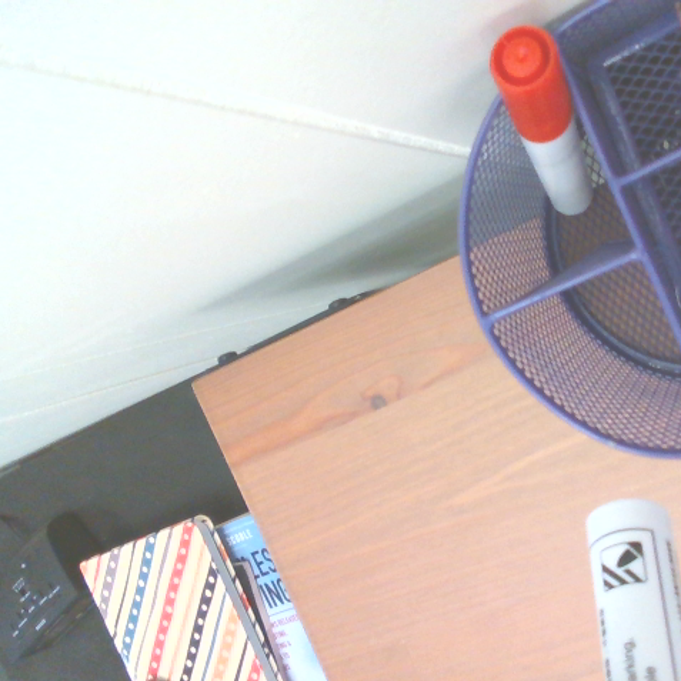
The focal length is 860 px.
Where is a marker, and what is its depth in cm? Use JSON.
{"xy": [524, 63], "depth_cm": 18.3}
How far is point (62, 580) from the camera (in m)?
0.72
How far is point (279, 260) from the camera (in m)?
0.37
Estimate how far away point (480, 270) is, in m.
0.23
